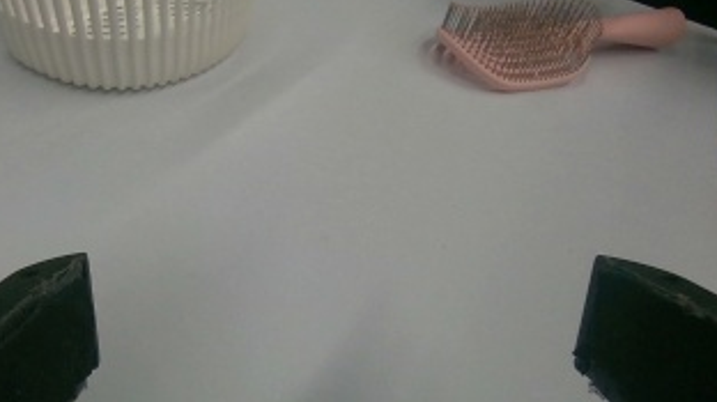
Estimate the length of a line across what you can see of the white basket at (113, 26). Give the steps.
Real span ~ 12.6 cm
Edge pixels: (1, 26), (244, 26)
Apparent span = 244 - 1 = 243 px
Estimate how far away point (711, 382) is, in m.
0.066
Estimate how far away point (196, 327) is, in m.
0.182
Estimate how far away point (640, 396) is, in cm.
7.6
